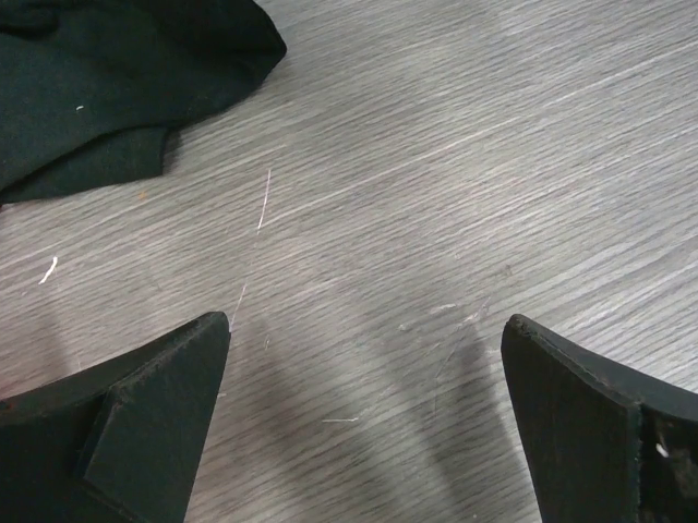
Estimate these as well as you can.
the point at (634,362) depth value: 16.7cm
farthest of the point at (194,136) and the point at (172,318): the point at (194,136)
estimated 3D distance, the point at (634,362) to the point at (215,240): 16.9cm
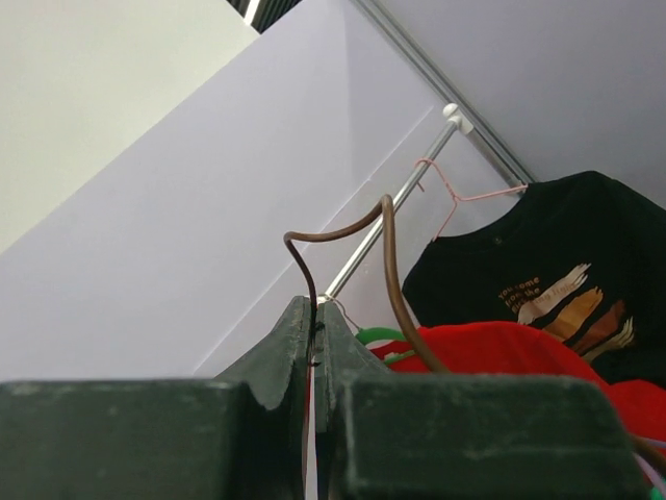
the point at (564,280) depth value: 79.9cm
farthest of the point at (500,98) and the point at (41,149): the point at (500,98)
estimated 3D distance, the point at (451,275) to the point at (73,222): 67.3cm
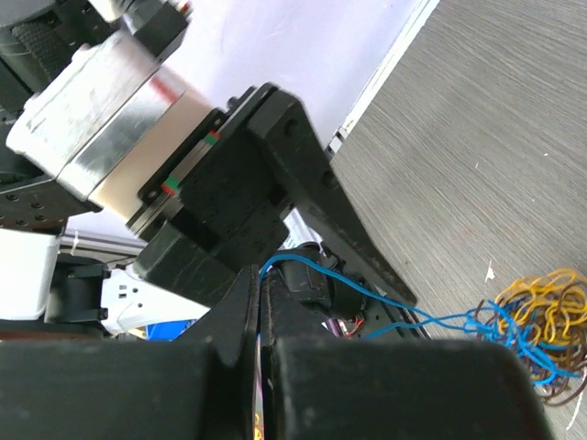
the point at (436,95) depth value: 51.8cm
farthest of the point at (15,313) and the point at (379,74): the point at (379,74)
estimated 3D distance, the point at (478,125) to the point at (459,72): 8.1cm
